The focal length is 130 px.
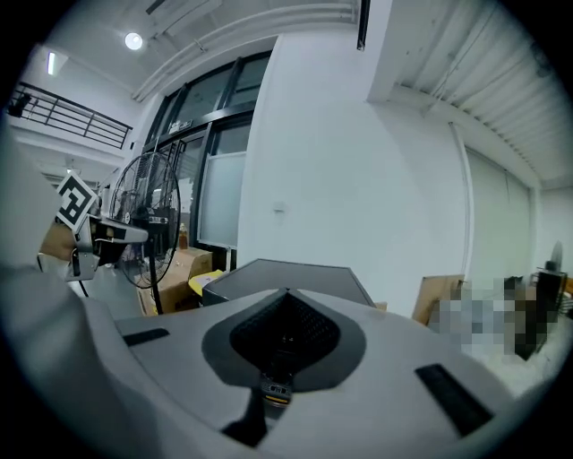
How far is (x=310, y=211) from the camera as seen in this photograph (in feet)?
3.619

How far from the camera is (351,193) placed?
103.6 centimetres

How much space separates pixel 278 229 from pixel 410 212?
1.164 meters

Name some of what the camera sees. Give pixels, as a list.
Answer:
- machine (287, 272)

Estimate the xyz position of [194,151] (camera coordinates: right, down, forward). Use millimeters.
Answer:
(-1543, -1200, 1787)

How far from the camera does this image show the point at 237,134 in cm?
171.2

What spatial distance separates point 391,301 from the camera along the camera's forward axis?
96.5 cm

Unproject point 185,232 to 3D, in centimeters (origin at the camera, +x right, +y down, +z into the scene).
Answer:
(-127.0, 9.9, 142.6)

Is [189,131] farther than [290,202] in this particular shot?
Yes

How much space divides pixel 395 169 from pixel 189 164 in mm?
2728

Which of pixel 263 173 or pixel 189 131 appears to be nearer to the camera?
pixel 263 173

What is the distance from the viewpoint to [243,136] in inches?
66.41

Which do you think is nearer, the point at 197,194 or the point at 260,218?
the point at 260,218

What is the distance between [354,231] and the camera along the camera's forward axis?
103.4cm

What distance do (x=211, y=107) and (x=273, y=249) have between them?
2.786 m

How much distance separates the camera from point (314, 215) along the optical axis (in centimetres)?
109.6

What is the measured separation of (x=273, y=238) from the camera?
1.165m

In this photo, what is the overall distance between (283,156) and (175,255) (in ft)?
5.148
